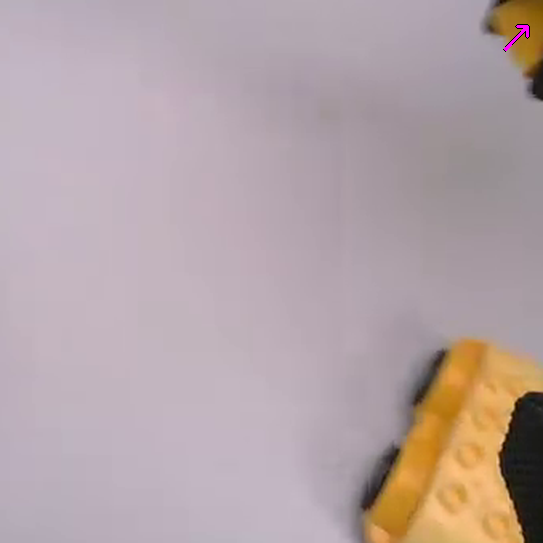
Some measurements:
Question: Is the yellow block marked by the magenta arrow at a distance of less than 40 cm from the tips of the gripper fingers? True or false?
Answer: True.

